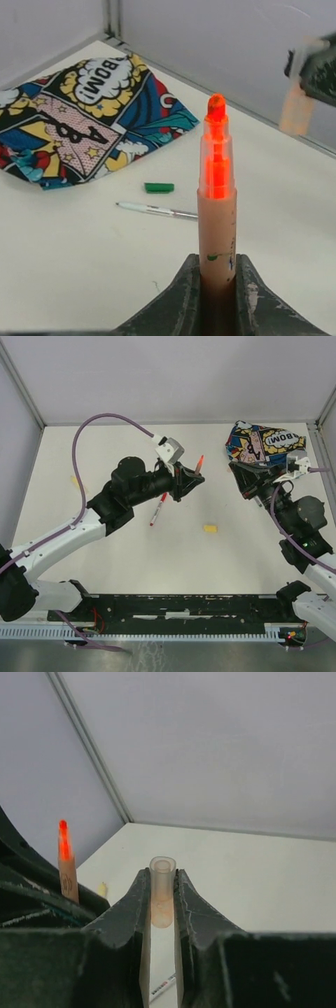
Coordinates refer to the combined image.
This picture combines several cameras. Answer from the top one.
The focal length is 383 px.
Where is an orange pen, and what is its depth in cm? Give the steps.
Pixel: (217, 212)
Edges: (199, 240), (235, 240)
Size in pixels = 235 − 199 = 36 px
True size ≈ 1.0 cm
Depth = focal length × true size ÷ size in pixels = 383 × 1.0 ÷ 36 = 10.6 cm
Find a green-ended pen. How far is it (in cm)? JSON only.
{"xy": [153, 210], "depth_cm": 51.9}
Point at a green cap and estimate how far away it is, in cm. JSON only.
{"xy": [158, 187], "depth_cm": 54.0}
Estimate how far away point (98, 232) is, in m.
0.488
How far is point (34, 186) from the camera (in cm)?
51.2
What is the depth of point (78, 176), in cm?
50.7
